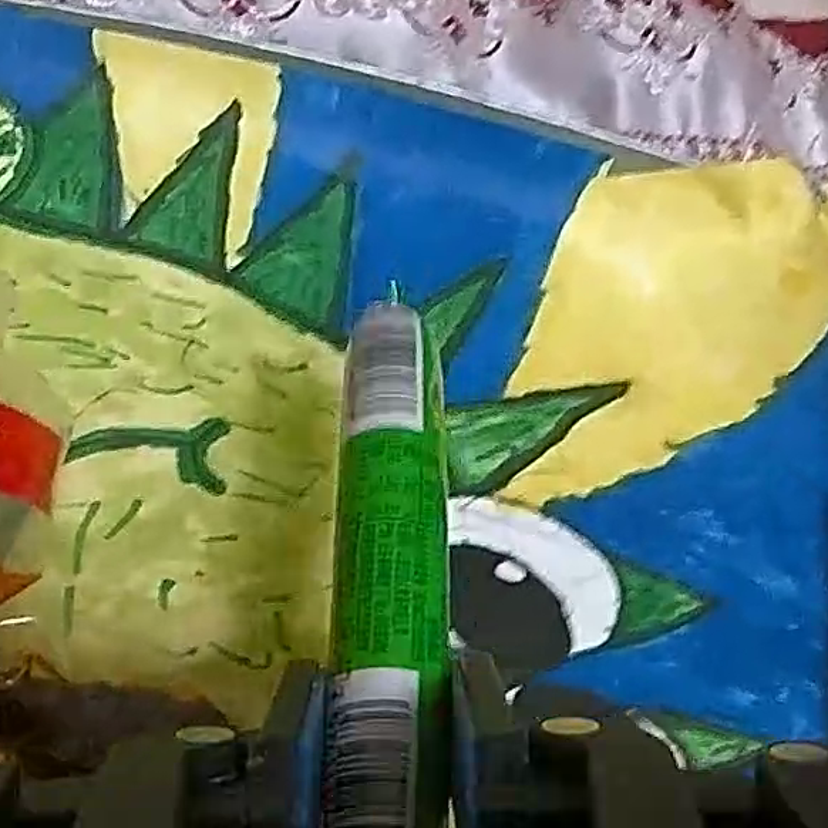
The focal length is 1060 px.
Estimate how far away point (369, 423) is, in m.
0.171
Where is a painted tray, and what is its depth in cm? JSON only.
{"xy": [679, 354], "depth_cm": 29.3}
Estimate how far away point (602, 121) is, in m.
0.327
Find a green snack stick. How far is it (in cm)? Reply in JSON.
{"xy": [390, 525], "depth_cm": 15.7}
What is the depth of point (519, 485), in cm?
24.8
